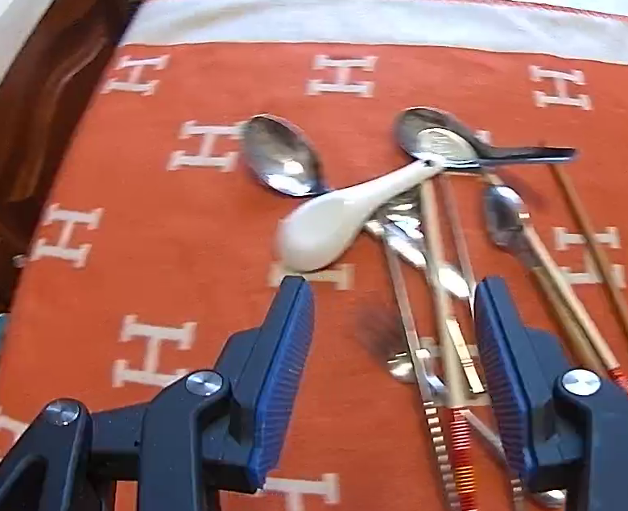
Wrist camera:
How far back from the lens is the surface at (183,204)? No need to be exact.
~32 centimetres
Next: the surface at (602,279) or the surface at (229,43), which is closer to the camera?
The surface at (602,279)
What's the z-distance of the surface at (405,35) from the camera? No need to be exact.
~38 centimetres
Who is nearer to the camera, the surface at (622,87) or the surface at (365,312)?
The surface at (365,312)
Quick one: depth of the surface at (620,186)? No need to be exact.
~30 centimetres
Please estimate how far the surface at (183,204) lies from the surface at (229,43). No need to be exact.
~16 centimetres
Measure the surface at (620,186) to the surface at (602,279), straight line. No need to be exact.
~8 centimetres
